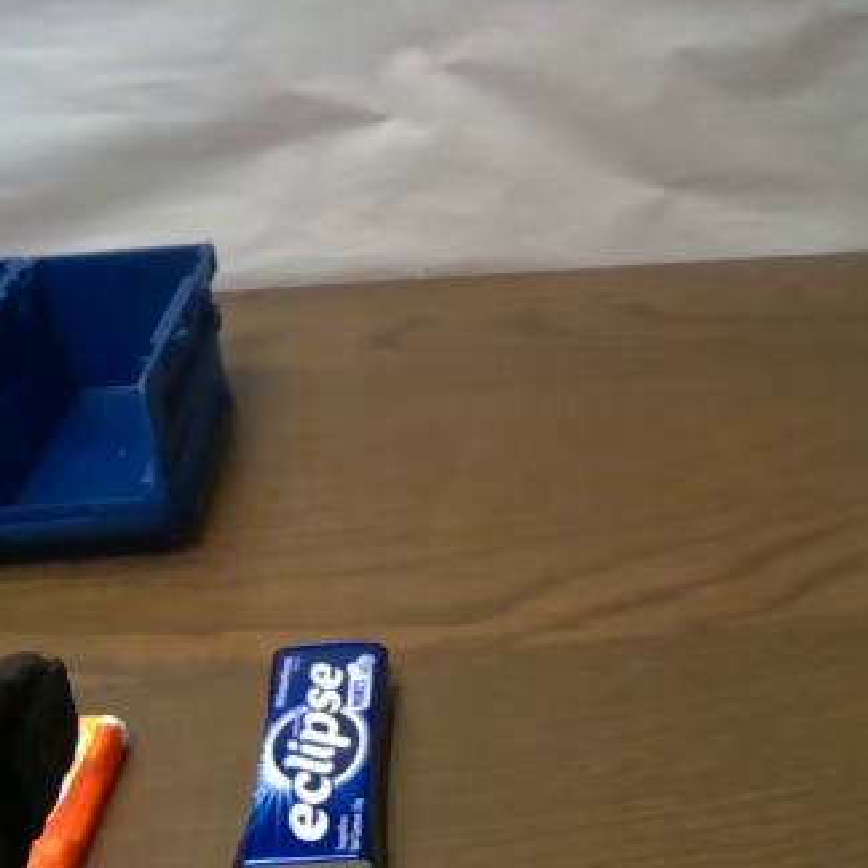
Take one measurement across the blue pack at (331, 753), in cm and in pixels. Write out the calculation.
True size ≈ 3.8 cm
Opposite edges: (261, 750), (386, 757)
Apparent size = √((386 − 261)² + (757 − 750)²) = 125 px
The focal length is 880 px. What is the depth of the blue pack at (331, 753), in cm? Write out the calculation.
Depth = focal length × true size / apparent size = 880 × 3.8 / 125 = 26.8 cm
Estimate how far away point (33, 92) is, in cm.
51.7
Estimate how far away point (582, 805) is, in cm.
26.8
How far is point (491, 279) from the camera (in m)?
0.615
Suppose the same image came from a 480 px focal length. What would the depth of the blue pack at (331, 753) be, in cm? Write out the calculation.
Depth = focal length × true size / apparent size = 480 × 3.8 / 125 = 14.6 cm
